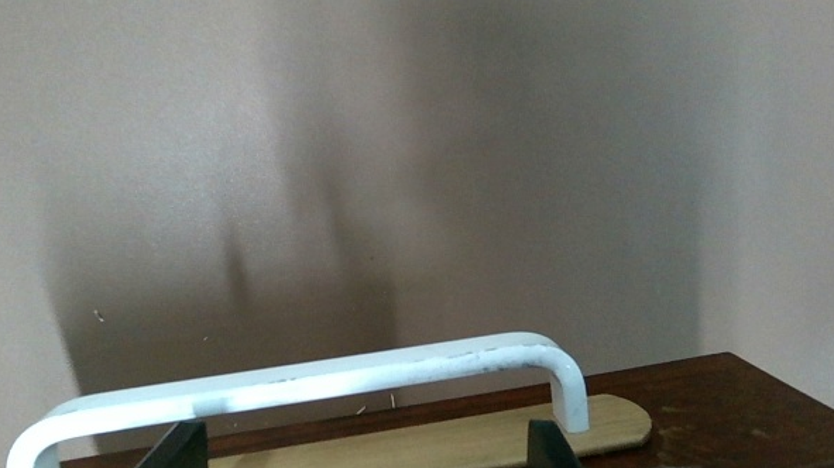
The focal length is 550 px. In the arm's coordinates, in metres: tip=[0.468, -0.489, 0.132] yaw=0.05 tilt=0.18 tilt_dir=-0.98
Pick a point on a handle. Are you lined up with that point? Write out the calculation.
Handle: pixel (299, 381)
Where the gripper would land: (360, 283)
Gap right in the picture ≈ -0.019 m
Gap up in the picture ≈ 0.020 m, ignoring height (the point only appears below the landing spot because of the viewpoint)
Picture right, in the arm's axes = (cos(yaw), sin(yaw)) = (cos(0.05), sin(0.05)) = (0.999, 0.050)
Picture up, in the arm's axes = (-sin(yaw), cos(yaw)) = (-0.050, 0.999)
Move = gap right × picture right + gap up × picture up = -0.019 × (0.999, 0.050) + 0.020 × (-0.050, 0.999) = (-0.020, 0.019) m
Target = tip + move = (0.468, -0.489) + (-0.020, 0.019) = (0.448, -0.470) m
Distance to move = √((-0.020)² + 0.019²) = 0.028 m
Lined up (within 0.02 m)? 0.028 ≥ 0.02, so no
